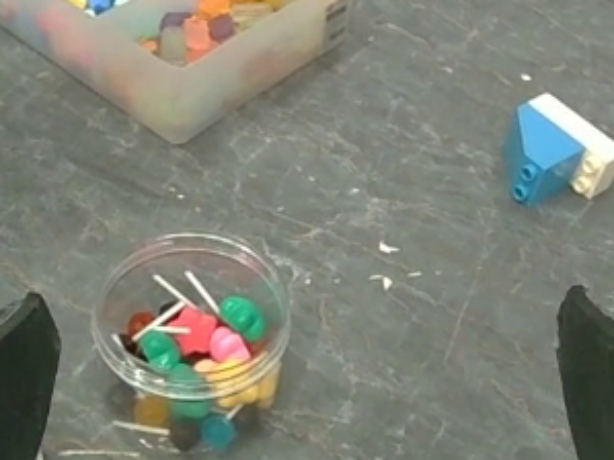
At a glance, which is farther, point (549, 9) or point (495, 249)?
point (549, 9)

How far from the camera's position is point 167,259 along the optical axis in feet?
1.514

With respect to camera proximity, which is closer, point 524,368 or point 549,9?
point 524,368

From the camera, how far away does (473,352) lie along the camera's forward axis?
1.473ft

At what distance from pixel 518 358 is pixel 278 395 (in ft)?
0.411

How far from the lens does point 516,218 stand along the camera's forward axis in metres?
0.518

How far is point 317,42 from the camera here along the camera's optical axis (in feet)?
1.944

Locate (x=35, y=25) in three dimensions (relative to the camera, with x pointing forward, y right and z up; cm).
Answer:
(55.3, -16.9, 12.8)

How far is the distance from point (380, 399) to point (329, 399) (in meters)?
0.025

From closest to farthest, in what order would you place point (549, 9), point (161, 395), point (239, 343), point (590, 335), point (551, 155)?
1. point (590, 335)
2. point (161, 395)
3. point (239, 343)
4. point (551, 155)
5. point (549, 9)

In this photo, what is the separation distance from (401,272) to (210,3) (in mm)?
229

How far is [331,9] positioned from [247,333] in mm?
263

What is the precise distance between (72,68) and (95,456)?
26.5cm

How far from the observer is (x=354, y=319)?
0.453 m

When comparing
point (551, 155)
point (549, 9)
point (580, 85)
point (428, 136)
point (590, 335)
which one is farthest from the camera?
point (549, 9)

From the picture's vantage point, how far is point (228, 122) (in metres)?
0.547

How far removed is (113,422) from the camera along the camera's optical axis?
1.308 ft

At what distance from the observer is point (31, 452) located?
13.9 centimetres

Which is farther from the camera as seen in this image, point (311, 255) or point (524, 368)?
point (311, 255)

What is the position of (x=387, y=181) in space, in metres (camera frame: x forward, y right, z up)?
(0.527, 0.048, 0.029)

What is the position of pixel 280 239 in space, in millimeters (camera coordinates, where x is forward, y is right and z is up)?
(486, -14, -5)

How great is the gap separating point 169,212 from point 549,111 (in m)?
0.236

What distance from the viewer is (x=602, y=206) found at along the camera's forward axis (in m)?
0.535
